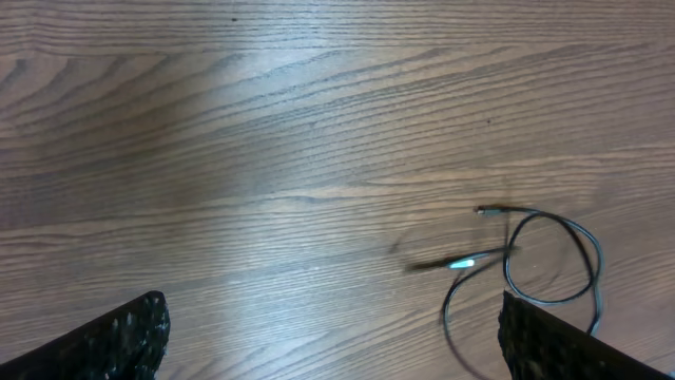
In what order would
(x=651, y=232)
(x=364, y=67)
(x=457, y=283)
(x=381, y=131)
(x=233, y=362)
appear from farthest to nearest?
(x=651, y=232) > (x=457, y=283) > (x=233, y=362) > (x=381, y=131) > (x=364, y=67)

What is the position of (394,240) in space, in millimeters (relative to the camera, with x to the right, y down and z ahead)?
(59, 52, 361)

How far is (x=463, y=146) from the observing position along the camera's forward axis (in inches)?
13.90

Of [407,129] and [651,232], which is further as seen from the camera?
[651,232]

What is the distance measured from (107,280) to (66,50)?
183mm

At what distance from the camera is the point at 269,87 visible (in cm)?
28.5

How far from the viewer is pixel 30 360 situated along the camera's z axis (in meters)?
0.058

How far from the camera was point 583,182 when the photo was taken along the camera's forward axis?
1.362ft

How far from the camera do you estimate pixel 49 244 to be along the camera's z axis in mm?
271

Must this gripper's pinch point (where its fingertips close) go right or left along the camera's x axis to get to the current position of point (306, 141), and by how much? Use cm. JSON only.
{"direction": "left", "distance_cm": 2.8}

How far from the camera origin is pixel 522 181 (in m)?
0.388

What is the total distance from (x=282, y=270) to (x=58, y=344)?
27.6 centimetres

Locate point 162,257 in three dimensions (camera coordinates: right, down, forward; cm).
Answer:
(-15.4, 5.8, 29.9)

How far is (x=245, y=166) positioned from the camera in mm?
297

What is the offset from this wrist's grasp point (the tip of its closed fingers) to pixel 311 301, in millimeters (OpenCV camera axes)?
(-27, 81, 259)

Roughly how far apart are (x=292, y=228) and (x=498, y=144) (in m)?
0.233

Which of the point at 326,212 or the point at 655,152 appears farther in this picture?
the point at 655,152

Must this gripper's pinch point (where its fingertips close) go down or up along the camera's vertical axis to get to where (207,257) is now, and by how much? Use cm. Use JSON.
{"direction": "down", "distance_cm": 2.6}

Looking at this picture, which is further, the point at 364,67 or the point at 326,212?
the point at 326,212

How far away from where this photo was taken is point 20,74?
0.778 feet

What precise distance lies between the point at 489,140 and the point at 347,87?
0.167m

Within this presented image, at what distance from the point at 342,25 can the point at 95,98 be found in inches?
7.88

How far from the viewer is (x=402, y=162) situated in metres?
0.338

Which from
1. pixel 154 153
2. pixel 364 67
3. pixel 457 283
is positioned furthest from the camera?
pixel 457 283

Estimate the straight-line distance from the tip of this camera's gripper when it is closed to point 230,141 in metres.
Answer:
0.226

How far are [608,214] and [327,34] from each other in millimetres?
427

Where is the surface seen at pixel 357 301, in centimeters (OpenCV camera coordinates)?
(2.0, 11.9, 37.0)
